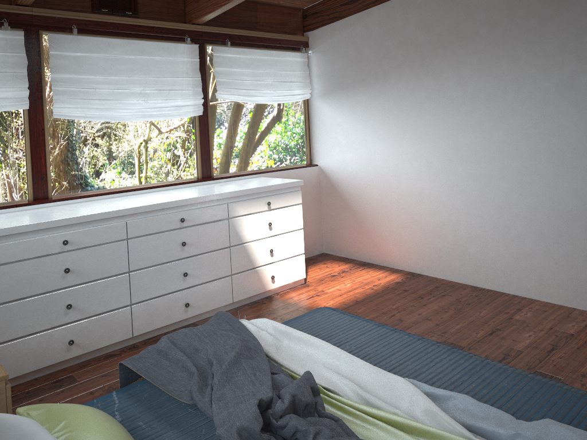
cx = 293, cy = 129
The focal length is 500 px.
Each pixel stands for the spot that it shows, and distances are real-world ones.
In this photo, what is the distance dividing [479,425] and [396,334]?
33.1 inches

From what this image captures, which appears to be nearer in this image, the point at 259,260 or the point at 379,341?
the point at 379,341

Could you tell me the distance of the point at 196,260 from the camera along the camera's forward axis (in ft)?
11.5

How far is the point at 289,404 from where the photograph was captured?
1.56 m

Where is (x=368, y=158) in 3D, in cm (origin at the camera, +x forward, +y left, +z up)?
(470, -71, -27)

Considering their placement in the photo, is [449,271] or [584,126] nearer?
[584,126]

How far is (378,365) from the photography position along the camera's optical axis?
85.4 inches

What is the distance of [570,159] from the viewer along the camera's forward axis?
3.41 metres

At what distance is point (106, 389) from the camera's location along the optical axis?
267cm

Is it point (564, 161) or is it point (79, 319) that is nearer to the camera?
point (79, 319)

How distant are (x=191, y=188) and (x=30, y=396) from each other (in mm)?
1789

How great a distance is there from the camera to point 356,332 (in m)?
2.51

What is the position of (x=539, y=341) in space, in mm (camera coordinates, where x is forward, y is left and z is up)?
(2970, -1462, -1259)

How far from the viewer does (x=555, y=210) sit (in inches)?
138

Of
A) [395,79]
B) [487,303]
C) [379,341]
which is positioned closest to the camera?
[379,341]

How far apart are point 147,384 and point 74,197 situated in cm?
182

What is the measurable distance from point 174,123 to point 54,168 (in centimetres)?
101

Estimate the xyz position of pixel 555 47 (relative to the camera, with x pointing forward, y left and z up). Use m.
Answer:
(3.44, -1.81, 0.56)

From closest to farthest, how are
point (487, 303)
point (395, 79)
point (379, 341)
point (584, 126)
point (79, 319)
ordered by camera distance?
1. point (379, 341)
2. point (79, 319)
3. point (584, 126)
4. point (487, 303)
5. point (395, 79)

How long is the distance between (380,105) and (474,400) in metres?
3.08

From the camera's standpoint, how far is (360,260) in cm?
484

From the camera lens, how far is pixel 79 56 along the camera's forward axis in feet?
11.9

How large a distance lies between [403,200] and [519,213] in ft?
3.36
